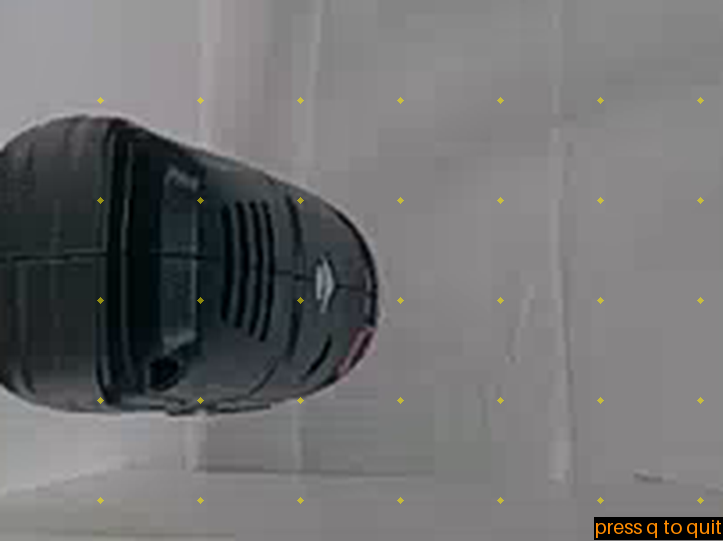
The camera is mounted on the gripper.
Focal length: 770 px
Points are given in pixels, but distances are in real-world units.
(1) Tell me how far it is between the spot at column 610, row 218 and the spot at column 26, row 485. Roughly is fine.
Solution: The 3D distance between the spot at column 610, row 218 and the spot at column 26, row 485 comes to 27 inches.
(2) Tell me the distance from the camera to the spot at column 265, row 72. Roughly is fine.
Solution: The camera is separated from the spot at column 265, row 72 by 36 inches.
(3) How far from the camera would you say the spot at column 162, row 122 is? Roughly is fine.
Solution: The spot at column 162, row 122 is at a depth of 27 inches.
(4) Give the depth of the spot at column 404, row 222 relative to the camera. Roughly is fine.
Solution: The spot at column 404, row 222 appears at a camera distance of 34 inches.
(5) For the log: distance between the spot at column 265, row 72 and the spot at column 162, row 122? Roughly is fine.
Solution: The segment joining the spot at column 265, row 72 and the spot at column 162, row 122 has a length of 10 inches.
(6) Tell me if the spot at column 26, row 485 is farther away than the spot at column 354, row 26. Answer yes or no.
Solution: no
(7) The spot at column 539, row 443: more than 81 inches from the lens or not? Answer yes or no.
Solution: no
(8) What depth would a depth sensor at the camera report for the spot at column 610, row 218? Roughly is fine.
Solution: The spot at column 610, row 218 lies at roughly 35 inches from the camera.
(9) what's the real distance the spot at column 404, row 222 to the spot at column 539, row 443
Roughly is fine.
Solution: The Euclidean distance from the spot at column 404, row 222 to the spot at column 539, row 443 measures 11 inches.
